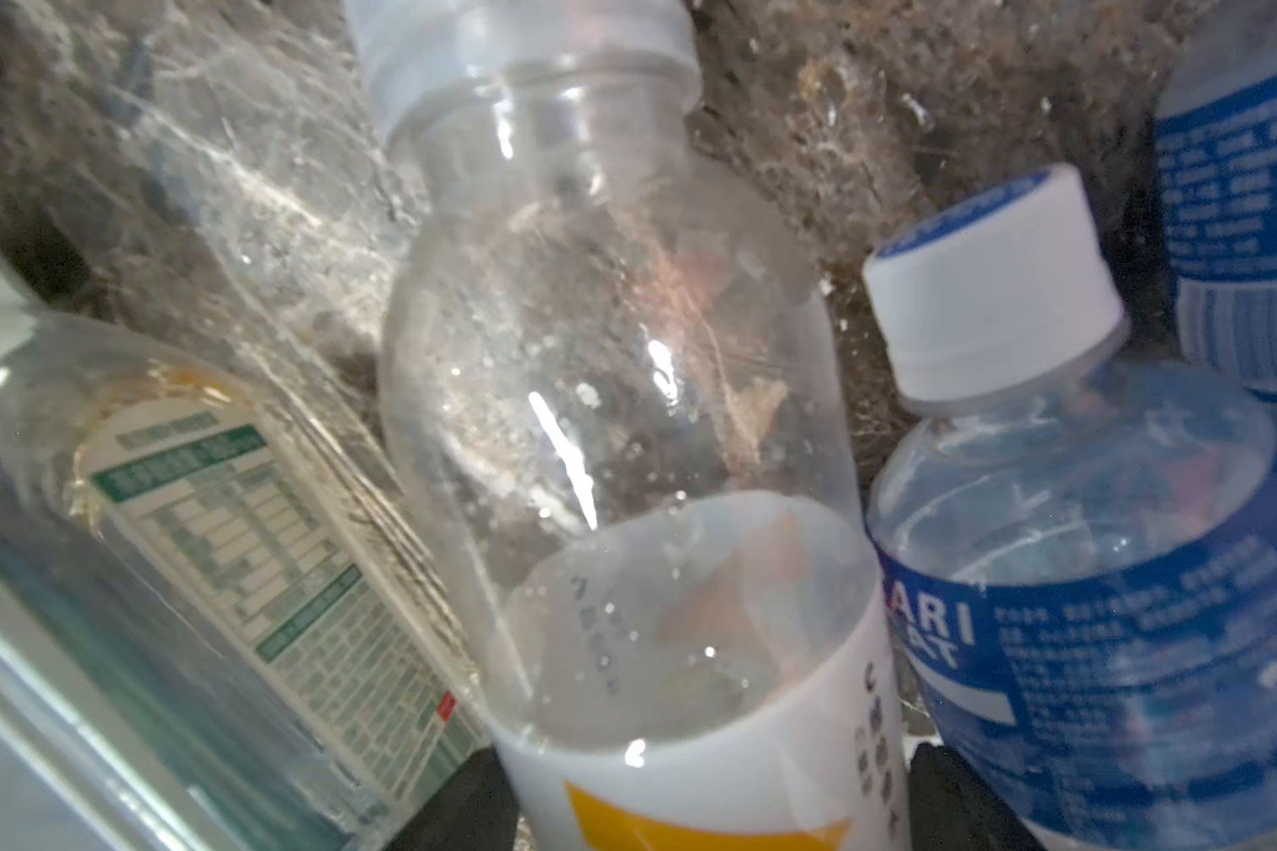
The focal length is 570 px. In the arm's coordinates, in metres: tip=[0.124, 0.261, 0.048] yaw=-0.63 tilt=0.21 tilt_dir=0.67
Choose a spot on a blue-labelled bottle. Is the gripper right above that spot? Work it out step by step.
Blue-labelled bottle: pixel (1098, 526)
Spot straight below the gripper: (691, 632)
Error right in the image: about 0.048 m
Error up in the image: about 0.048 m
Image right, in the arm's axes = (cos(yaw), sin(yaw)) = (cos(-0.63), sin(-0.63)) = (0.808, -0.589)
Image up, in the arm's axes = (-sin(yaw), cos(yaw)) = (0.589, 0.808)
Move = error right * image right + error up * image up = 0.048 * (0.808, -0.589) + 0.048 * (0.589, 0.808) = (0.067, 0.011) m
Goal = tip + move = (0.124, 0.261) + (0.067, 0.011) = (0.191, 0.272) m
Length of the move = sqrt(0.067^2 + 0.011^2) = 0.068 m
Lined up (within 0.02 m)? 0.068 >= 0.02, so no
